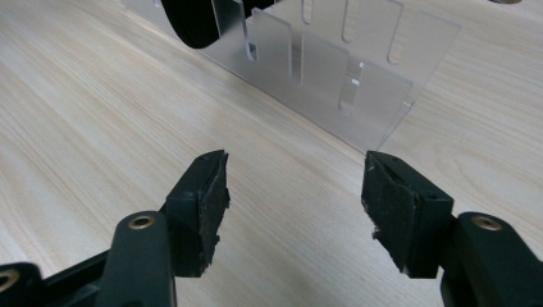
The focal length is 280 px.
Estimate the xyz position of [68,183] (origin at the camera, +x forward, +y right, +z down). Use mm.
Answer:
(176, -129, 19)

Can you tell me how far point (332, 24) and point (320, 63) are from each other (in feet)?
0.229

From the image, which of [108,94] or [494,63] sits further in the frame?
[494,63]

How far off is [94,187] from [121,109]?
67 mm

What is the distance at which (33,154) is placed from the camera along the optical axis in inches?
7.44

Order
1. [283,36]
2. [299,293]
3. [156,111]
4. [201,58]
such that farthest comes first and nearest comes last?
1. [201,58]
2. [156,111]
3. [283,36]
4. [299,293]

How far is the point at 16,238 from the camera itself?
15.7 cm

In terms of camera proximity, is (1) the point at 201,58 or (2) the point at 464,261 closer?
(2) the point at 464,261

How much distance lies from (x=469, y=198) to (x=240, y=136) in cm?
15.3

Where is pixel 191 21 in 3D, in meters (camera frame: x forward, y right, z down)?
(0.182, -0.052, -0.087)

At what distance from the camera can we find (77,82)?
22.9cm

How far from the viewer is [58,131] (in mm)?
200

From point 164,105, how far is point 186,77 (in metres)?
0.034

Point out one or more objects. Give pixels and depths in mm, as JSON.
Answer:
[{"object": "cap", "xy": [192, 19], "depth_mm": 183}]

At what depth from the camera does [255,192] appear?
0.571 ft

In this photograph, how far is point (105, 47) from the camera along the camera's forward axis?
25.5 cm

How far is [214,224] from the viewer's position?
0.271 feet

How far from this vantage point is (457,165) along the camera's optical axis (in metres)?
0.186
